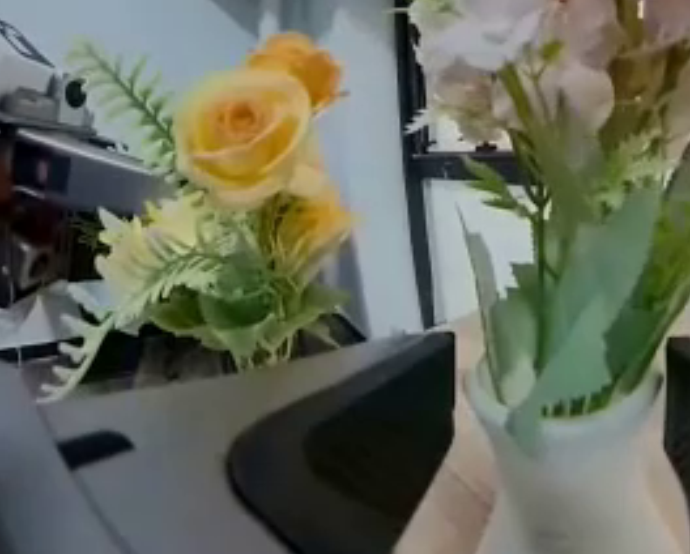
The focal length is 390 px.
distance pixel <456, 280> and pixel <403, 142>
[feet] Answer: 2.2
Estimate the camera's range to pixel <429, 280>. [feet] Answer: 6.3
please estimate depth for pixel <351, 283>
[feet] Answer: 6.5
